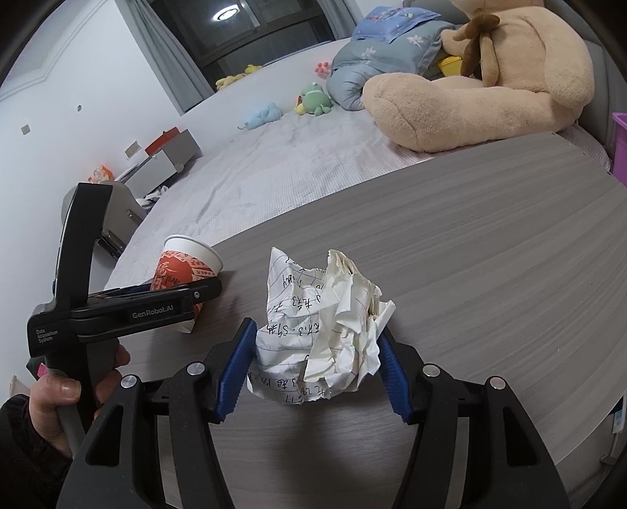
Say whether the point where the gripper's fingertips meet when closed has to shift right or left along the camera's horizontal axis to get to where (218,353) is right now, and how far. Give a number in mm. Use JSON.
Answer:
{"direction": "left", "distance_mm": 38}

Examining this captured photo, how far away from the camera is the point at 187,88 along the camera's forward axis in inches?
49.36

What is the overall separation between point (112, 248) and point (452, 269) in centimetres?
193.6

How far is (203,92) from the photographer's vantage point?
4.437ft

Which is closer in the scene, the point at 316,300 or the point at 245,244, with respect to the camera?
the point at 316,300

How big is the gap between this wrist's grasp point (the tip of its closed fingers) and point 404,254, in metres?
0.092

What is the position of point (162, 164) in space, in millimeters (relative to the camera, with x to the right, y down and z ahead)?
(-921, -595, 1164)

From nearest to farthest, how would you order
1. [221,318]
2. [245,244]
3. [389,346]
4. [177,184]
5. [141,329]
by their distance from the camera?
1. [389,346]
2. [141,329]
3. [221,318]
4. [245,244]
5. [177,184]

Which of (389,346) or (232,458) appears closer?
(389,346)

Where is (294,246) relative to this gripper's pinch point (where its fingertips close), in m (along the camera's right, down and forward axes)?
(-0.020, -0.052, 0.105)

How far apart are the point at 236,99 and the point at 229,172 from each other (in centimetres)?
89.0

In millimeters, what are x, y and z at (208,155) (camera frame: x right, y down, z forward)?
(-736, -745, 1444)

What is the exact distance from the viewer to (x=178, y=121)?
1340 millimetres

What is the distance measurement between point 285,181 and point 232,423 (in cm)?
56.3

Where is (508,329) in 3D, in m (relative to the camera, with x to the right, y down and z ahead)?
(0.116, 0.041, 0.105)

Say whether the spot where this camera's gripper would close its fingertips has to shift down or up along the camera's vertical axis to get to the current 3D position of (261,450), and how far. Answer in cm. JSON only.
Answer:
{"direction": "down", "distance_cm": 8.3}

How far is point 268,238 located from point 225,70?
2210 millimetres

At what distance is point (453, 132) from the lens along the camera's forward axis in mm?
374

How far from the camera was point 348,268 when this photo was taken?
11.2cm

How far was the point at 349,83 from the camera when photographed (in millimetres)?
794

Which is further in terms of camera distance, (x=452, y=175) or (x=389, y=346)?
(x=452, y=175)

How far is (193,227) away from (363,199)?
57.3 centimetres

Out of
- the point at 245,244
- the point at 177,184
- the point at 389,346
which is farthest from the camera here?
the point at 177,184

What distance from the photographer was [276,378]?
99 mm

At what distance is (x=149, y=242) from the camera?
2.537ft

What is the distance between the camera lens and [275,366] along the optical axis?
9.9cm

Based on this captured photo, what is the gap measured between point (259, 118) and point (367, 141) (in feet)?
3.503
